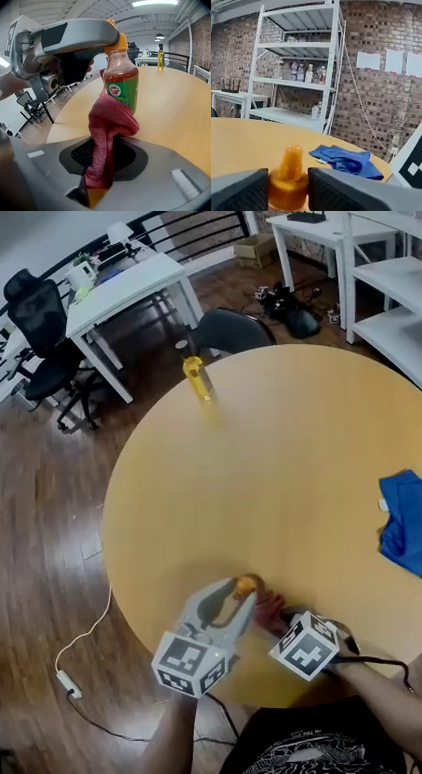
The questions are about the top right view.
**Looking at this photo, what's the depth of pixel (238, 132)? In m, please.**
About 0.53 m.

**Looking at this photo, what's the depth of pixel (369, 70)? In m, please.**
About 1.82 m.

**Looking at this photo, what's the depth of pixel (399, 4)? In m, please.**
About 1.63 m.

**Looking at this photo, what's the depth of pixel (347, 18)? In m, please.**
About 1.84 m.

